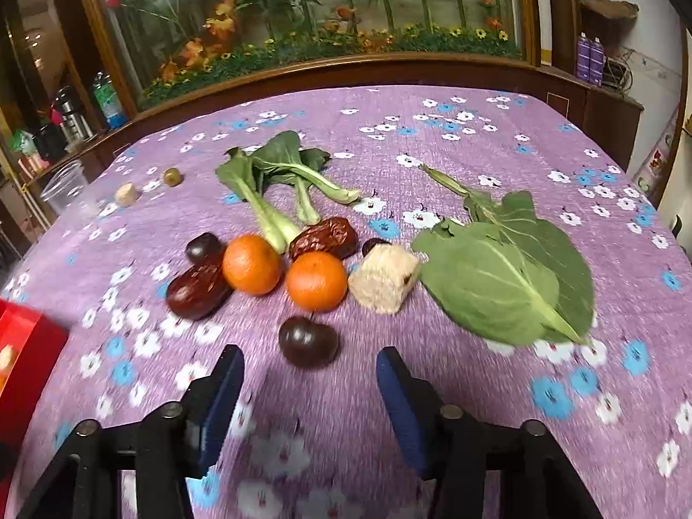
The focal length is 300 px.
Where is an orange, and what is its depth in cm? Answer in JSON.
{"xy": [317, 281], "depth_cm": 15.7}
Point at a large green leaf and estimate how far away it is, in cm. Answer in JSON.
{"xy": [503, 297], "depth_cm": 13.8}
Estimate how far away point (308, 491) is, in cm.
10.7
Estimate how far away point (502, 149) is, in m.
0.261
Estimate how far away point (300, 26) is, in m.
0.896
